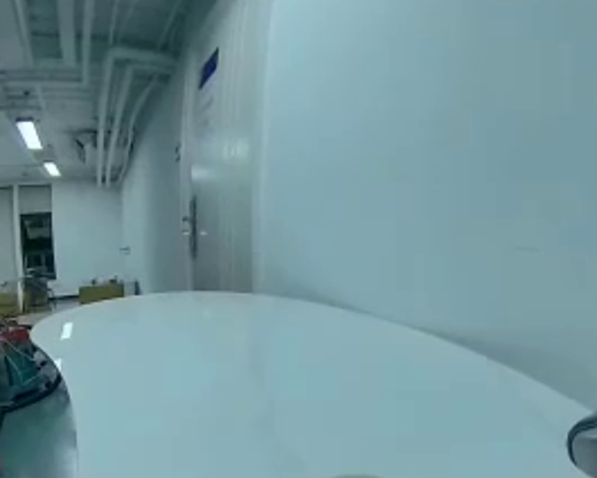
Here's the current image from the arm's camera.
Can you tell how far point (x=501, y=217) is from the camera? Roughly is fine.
453 millimetres

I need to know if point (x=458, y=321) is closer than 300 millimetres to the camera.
no

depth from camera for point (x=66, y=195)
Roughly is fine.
4157 millimetres

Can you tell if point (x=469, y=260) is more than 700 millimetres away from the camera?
no

